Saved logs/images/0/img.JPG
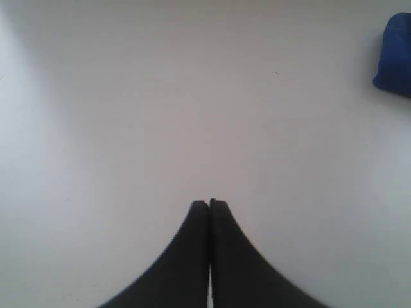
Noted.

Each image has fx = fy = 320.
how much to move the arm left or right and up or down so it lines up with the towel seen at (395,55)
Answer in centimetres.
Jog 20.4 centimetres to the right and 3.6 centimetres up.
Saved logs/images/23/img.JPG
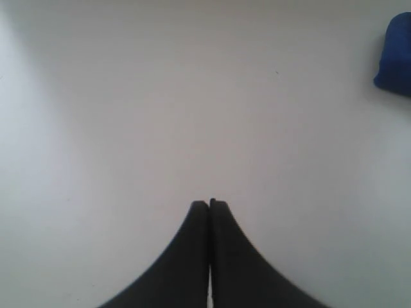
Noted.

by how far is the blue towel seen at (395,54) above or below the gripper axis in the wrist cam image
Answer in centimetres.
Approximately 3.9 centimetres up.
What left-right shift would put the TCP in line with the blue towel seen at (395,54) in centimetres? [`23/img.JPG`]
19.7 centimetres to the right, more or less.
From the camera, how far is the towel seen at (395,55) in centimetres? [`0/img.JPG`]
The camera is 34.5 centimetres from the towel seen at (395,55).
